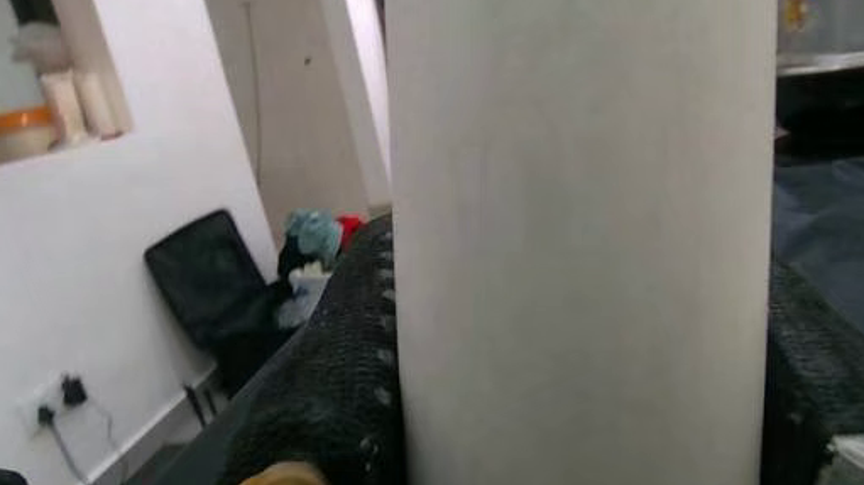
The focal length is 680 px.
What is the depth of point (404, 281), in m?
0.061
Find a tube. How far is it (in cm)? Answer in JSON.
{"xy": [580, 223], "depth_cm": 5.3}
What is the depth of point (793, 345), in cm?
6.4
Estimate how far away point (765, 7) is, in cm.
5.8
